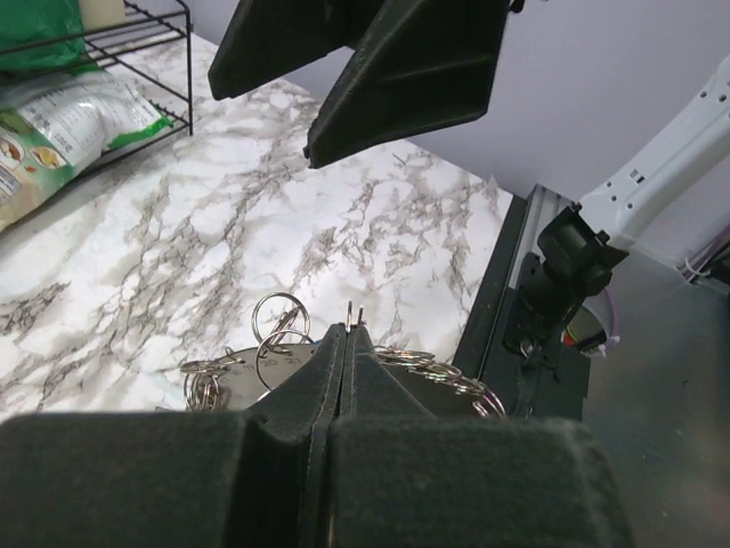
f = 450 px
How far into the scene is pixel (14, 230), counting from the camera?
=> 45.5 centimeters
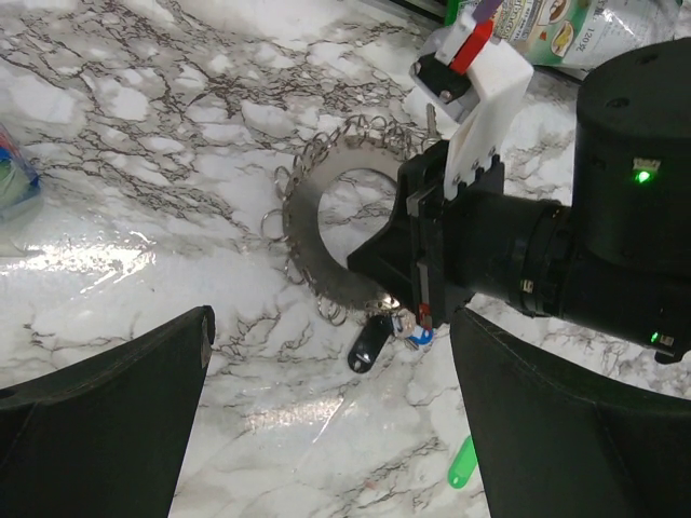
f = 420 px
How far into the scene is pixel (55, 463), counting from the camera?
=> 7.0 centimeters
